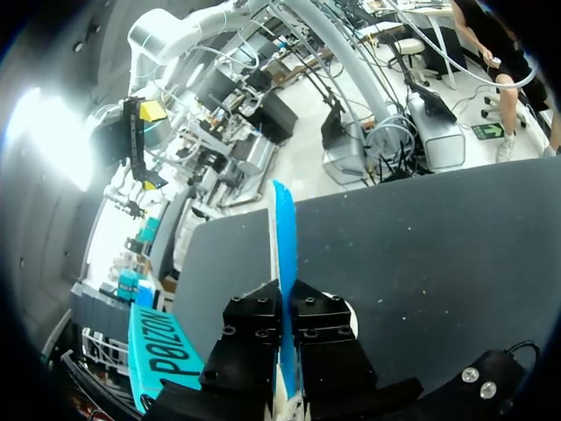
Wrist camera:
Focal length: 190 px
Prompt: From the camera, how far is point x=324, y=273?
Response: I'd estimate 21.1 cm.

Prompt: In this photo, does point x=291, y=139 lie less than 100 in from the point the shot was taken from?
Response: yes

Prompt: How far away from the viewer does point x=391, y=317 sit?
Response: 13.5 cm, roughly.

